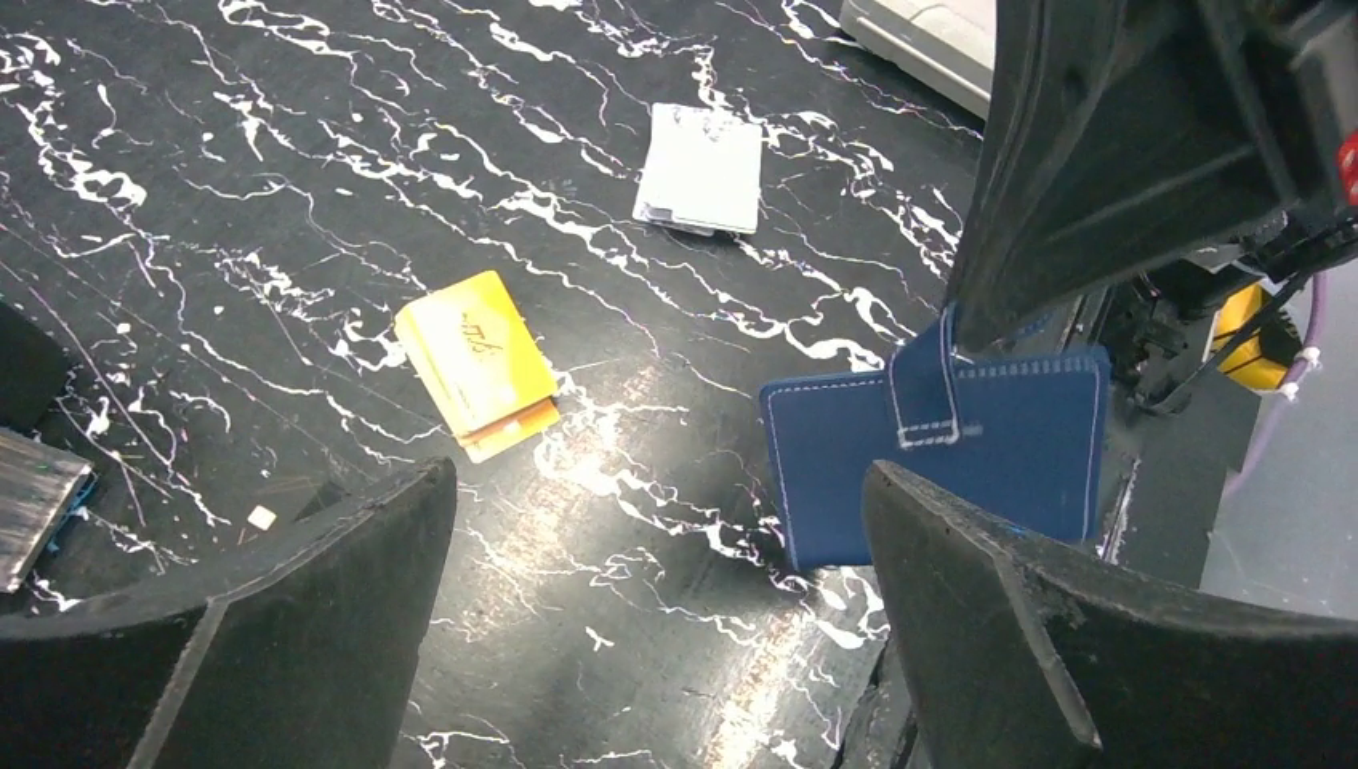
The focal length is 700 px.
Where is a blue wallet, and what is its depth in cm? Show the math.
Pixel: (992, 425)
Edges: (771, 452), (1105, 414)
Span in pixels = √((1105 − 771)² + (452 − 414)²) = 336 px
Real span ≈ 10.3 cm
Depth = focal length × real span ÷ span in pixels = 700 × 10.3 ÷ 336 = 21.5 cm
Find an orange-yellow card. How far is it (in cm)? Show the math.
Pixel: (465, 335)
Edges: (440, 290), (519, 440)
Span in pixels = √((519 − 440)² + (440 − 290)²) = 170 px
Real span ≈ 9.8 cm
Depth = focal length × real span ÷ span in pixels = 700 × 9.8 ÷ 170 = 40.4 cm
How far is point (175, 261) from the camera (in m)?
0.399
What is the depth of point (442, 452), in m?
0.377
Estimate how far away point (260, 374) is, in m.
0.381
